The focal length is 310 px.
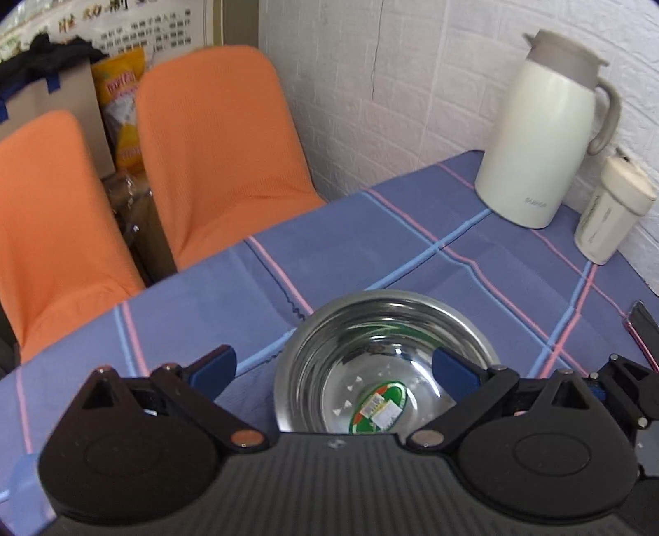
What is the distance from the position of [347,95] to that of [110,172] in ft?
2.288

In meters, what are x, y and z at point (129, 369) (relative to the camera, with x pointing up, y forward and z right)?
(-0.077, 0.196, -0.170)

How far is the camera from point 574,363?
0.731 feet

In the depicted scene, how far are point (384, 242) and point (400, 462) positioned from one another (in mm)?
270

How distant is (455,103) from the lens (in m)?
0.476

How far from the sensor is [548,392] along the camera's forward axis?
70mm

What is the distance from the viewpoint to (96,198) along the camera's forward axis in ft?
1.449

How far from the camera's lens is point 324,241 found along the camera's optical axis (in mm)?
305

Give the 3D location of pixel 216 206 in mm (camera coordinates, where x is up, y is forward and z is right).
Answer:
(155, 661, -287)

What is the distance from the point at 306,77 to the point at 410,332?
2.770 ft

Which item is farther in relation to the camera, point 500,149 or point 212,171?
point 212,171

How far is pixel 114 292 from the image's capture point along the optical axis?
20.46 inches

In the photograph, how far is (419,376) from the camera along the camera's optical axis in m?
0.208

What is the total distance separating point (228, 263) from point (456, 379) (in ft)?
0.756

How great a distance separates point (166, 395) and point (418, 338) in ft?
0.552

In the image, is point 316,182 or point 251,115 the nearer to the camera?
point 251,115

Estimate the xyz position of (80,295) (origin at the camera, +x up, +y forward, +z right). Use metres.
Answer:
(-0.049, 0.499, -0.575)

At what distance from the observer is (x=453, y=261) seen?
30.0 cm

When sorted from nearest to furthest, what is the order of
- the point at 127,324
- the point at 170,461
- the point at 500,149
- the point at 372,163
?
the point at 170,461
the point at 127,324
the point at 500,149
the point at 372,163

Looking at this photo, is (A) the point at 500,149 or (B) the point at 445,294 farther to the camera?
(A) the point at 500,149

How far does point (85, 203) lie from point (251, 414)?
544 millimetres

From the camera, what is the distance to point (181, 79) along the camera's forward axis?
1.609 feet

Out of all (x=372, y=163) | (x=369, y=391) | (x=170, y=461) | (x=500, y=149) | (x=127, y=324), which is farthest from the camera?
(x=372, y=163)
